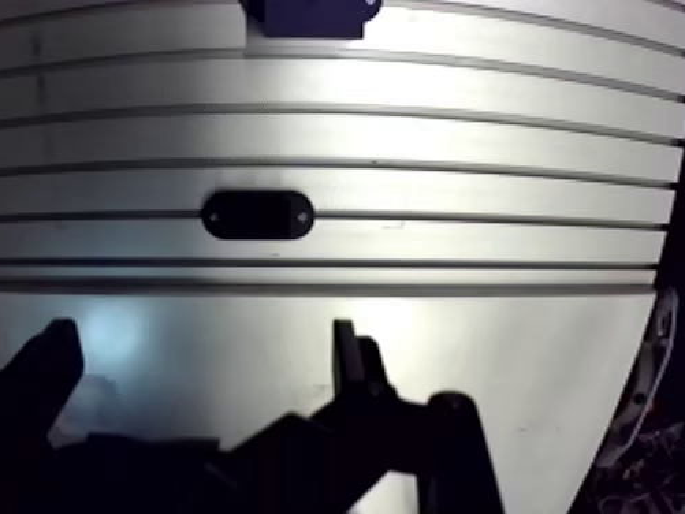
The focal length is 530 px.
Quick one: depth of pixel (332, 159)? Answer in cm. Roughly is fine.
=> It's about 48 cm away.
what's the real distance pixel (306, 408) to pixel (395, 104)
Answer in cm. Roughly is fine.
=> roughly 34 cm
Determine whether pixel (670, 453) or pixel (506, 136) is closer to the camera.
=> Pixel (506, 136) is closer to the camera.
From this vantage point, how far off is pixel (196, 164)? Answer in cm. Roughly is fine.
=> I'd say 47 cm.
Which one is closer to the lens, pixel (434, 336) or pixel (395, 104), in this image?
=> Pixel (395, 104) is nearer the lens.
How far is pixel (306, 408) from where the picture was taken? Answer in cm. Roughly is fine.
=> Maybe 57 cm.
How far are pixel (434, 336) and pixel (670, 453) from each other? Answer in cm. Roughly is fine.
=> Just about 197 cm.
